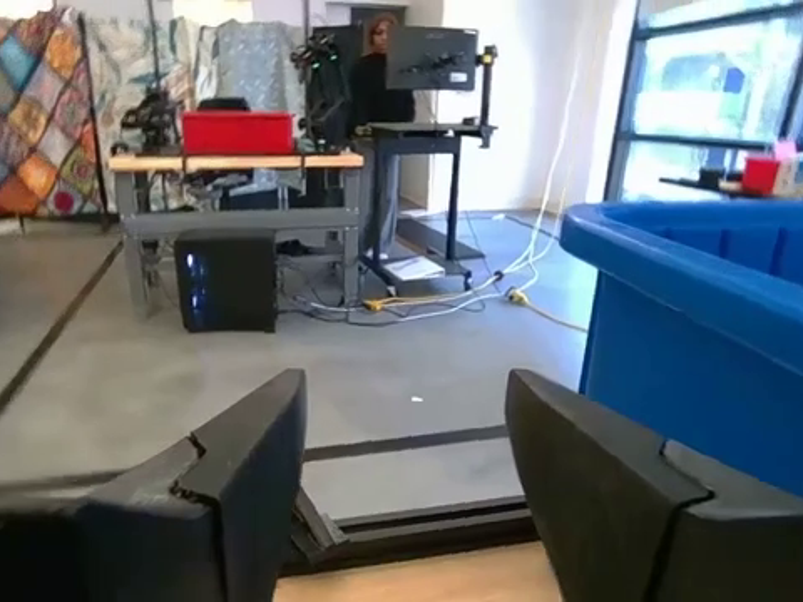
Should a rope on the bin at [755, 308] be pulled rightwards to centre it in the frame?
no

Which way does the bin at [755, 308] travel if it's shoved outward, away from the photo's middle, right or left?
right

